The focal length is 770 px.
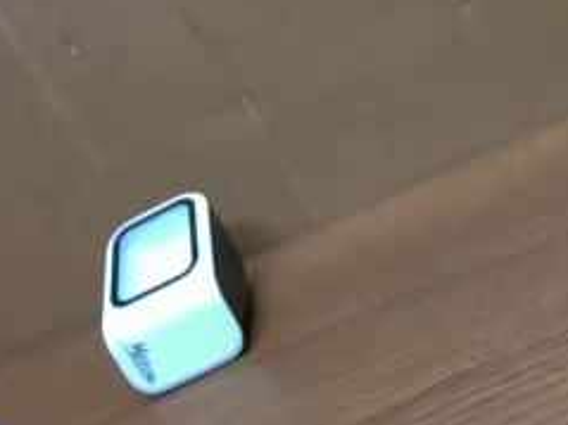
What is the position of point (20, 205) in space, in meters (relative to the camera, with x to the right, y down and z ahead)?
(-0.233, -0.007, 0.729)

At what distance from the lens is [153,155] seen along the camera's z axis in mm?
685

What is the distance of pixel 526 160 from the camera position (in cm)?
57.5

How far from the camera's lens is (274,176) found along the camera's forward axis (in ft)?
2.218

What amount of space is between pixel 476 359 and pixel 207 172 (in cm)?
34.1

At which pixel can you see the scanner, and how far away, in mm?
(174, 293), 553 mm

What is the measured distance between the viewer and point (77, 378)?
0.672 m

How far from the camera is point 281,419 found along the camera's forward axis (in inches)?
18.26

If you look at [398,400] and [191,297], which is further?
[191,297]

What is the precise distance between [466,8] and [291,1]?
138 millimetres

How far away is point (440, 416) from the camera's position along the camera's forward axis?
389mm

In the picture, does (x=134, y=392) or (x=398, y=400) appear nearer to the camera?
(x=398, y=400)

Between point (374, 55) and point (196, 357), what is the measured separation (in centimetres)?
26.9

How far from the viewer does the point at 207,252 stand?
1.856 feet

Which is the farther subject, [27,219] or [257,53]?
[27,219]

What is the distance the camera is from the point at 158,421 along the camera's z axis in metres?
0.539

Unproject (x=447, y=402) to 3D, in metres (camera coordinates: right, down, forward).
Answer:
(0.086, 0.098, 0.395)

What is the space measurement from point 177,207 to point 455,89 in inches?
9.49
